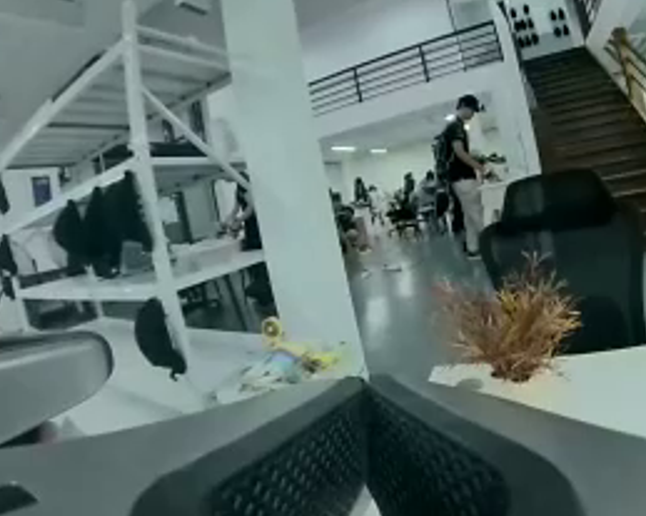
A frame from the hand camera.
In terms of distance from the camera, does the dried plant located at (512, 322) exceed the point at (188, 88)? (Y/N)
N.
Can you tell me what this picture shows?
It shows a gripper's view of a bright indoor workspace with white shelving on the left, a reddish-brown dried plant and a black office chair on the right, a person in a cap standing further back, and a staircase behind.
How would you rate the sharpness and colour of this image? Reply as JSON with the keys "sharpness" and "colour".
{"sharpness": "soft and somewhat blurry", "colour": "muted with a cool greenish tint"}
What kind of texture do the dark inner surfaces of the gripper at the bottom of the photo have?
A bumpy, grid-like texture
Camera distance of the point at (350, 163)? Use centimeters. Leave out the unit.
700
